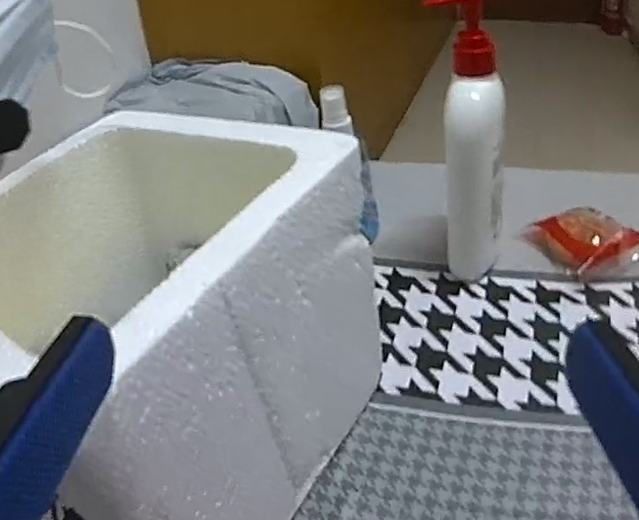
Operator: Distance from the spot at [611, 340] to the spot at [529, 149]?
A. 2.11 meters
B. 3.86 meters
Robot: A.
Operator: Along the viewing direction, how far away is the spot at [611, 340]?
A. 0.62 meters
B. 0.33 meters
C. 0.18 meters
D. 0.10 meters
Robot: D.
Operator: So how far away from us is the spot at [404, 35] in this picture?
A. 1.46 meters
B. 2.24 meters
Robot: B.
Operator: Find the real distance, not the image one, between the spot at [140, 93] and the spot at [404, 35].
A. 1.29 meters
B. 0.62 meters
Robot: A.
Operator: Next, the distance between the spot at [72, 120] and the spot at [377, 474].
A. 1.40 meters
B. 2.79 meters
Robot: A.
Operator: I want the depth gap: how far behind the spot at [377, 474] is the spot at [185, 82]?
A. 1.21 meters
B. 2.78 meters
C. 1.83 meters
Robot: A.
Operator: Which one is more in the foreground, the spot at [529, 149] or the spot at [140, 93]?
A. the spot at [140, 93]
B. the spot at [529, 149]
Robot: A.
Operator: What's the depth to the spot at [72, 120]?
A. 0.41 meters
B. 1.37 meters
C. 0.75 meters
D. 0.22 meters
Robot: B.
